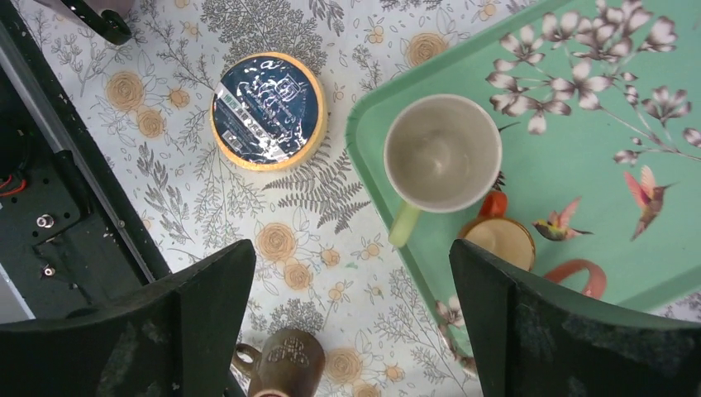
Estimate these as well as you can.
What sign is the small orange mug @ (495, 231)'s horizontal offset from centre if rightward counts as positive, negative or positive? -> Positive
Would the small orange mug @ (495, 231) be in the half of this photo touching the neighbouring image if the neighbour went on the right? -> Yes
